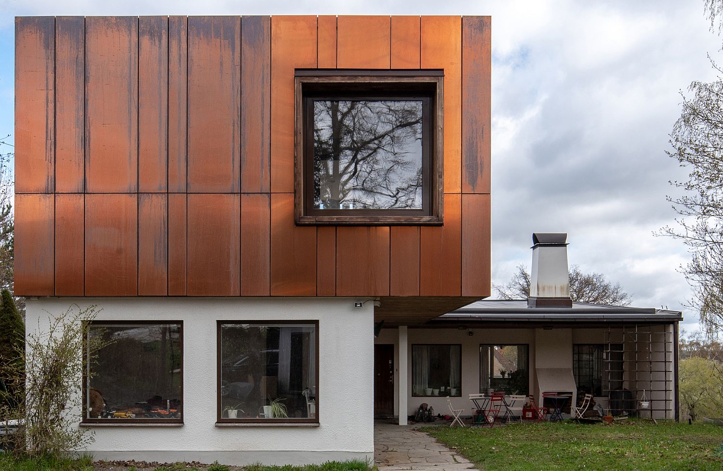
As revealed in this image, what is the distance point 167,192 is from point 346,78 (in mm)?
3091

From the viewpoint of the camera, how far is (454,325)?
56.4 feet

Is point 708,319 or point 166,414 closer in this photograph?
point 166,414

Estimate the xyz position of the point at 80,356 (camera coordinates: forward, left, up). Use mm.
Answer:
(8586, 3934, -1692)

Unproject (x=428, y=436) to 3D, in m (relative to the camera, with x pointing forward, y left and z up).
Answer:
(13.72, -1.51, -4.49)

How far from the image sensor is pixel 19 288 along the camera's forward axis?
8891mm

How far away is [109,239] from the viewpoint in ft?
29.4

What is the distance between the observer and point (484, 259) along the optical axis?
880cm

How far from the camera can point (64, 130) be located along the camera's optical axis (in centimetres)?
902

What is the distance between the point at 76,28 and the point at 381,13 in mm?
4500

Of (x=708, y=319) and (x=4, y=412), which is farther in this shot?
(x=708, y=319)

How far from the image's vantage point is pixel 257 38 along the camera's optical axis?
9.02 metres

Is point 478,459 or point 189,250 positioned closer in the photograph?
point 189,250

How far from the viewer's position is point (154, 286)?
891cm

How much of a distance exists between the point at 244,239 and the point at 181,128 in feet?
6.18

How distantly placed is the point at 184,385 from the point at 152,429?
30.5 inches

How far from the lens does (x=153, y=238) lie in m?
8.94

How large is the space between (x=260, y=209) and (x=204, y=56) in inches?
95.1

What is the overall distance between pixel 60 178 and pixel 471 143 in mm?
6023

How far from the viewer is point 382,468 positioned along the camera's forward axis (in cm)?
940

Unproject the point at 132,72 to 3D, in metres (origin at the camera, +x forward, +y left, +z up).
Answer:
(9.04, 3.37, 2.41)
